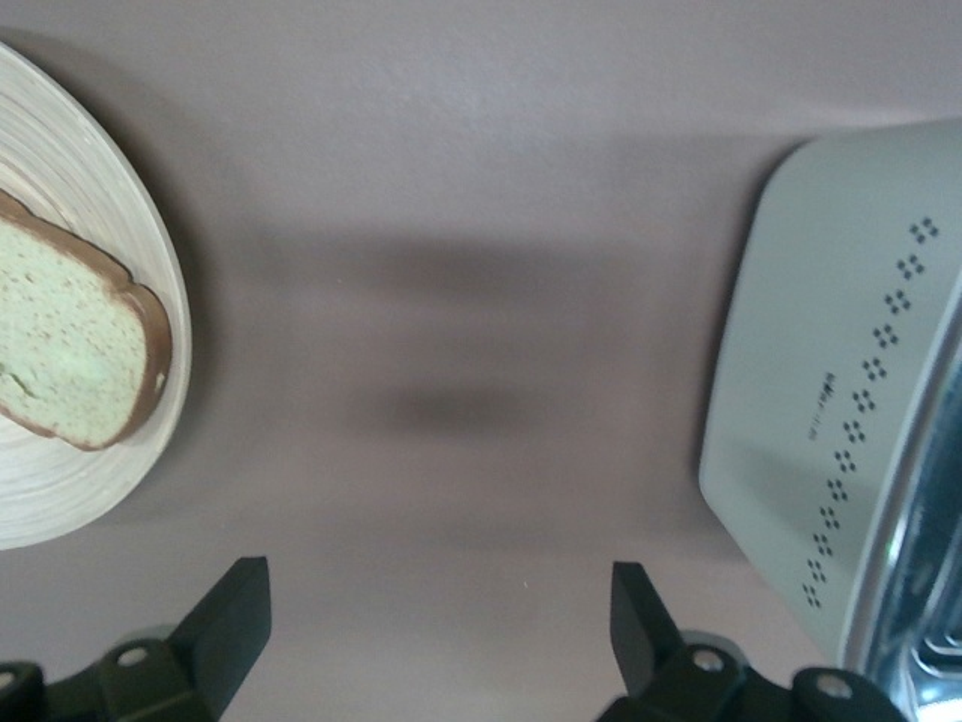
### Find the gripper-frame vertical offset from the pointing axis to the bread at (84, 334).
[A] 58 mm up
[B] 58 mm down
[A] 58 mm up

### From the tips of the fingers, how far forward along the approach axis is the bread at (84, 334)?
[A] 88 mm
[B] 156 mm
[B] 156 mm

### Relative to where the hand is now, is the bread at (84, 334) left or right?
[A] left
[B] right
[A] left

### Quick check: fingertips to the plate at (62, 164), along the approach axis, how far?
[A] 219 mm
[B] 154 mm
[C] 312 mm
[B] 154 mm

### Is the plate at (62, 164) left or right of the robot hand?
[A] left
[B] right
[A] left

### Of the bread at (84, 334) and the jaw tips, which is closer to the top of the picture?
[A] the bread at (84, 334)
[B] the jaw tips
[A] the bread at (84, 334)

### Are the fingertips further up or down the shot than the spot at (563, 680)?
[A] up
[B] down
[A] up

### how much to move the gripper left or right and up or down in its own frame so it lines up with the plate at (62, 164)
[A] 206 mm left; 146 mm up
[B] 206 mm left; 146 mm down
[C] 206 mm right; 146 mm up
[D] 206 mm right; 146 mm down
[A] 206 mm left; 146 mm up

